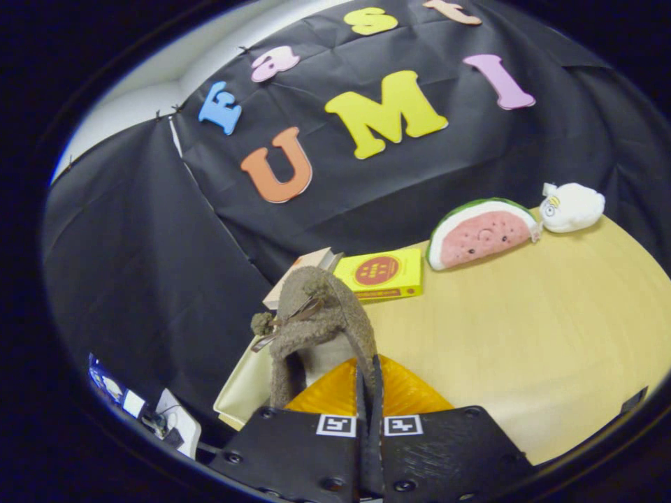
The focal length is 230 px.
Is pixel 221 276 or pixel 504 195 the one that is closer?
pixel 504 195

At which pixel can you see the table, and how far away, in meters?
(553, 328), 0.215 meters

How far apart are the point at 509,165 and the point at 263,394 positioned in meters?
1.027

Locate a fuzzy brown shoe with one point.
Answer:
(319, 315)

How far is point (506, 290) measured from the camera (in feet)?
1.179

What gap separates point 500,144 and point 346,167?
57.2 cm

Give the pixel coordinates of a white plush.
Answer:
(572, 207)

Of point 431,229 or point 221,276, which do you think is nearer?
point 431,229

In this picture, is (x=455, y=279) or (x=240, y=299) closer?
(x=455, y=279)

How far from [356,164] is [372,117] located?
216 mm

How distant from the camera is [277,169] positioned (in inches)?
34.28

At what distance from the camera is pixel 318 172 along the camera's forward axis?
0.824 metres

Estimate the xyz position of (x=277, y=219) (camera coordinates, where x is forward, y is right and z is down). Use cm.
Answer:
(100.6, -27.3, -16.9)

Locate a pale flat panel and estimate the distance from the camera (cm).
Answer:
(242,391), 31.7 cm

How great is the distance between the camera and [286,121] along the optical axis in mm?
739

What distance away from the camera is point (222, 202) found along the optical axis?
1.028 metres

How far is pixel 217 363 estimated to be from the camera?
0.888 m

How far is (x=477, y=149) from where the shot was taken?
0.575 metres

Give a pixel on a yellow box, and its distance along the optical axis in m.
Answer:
(381, 274), 0.579 m

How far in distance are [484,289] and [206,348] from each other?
1.187m

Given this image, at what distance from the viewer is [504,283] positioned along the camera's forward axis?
0.378 m

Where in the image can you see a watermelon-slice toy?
(479, 234)

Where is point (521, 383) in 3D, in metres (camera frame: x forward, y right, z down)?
(0.182, 0.258, 0.229)
